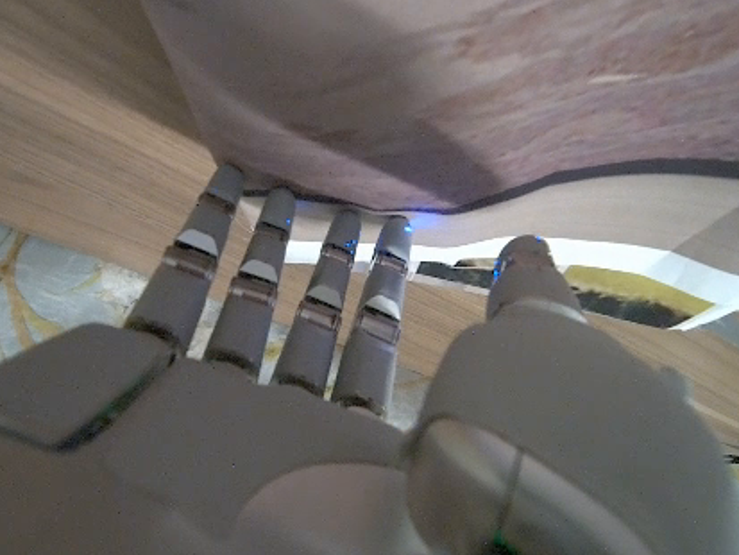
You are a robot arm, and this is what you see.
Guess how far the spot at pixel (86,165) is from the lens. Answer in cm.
22.7 cm
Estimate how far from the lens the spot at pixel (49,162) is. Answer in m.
0.227 m
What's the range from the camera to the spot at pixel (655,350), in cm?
34.9 cm
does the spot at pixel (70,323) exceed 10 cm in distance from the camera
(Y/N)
Y
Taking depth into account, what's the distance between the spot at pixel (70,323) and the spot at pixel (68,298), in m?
0.020 m
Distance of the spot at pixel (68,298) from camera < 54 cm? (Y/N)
Y
